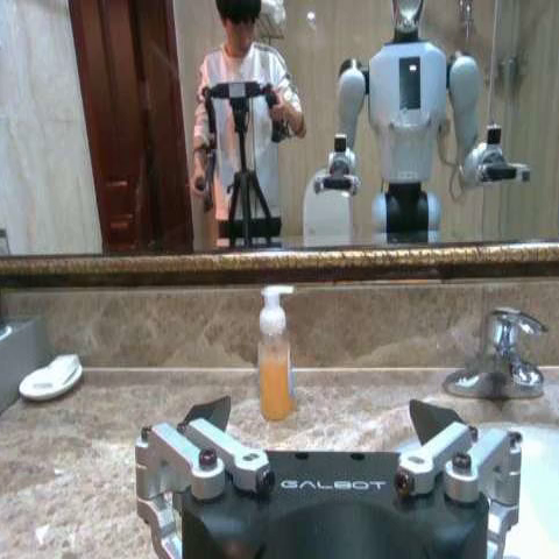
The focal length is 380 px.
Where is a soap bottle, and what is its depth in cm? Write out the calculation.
Position in the image: (275, 372)
Edges: (257, 353), (291, 352)
Apparent size = √((291 - 257)² + (353 - 352)²) = 34 px
Physical size ≈ 5.1 cm
Depth = focal length × physical size / apparent size = 380 × 5.1 / 34 = 57.0 cm
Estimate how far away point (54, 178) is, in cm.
107.5
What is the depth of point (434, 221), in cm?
128.7
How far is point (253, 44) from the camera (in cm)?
152.5
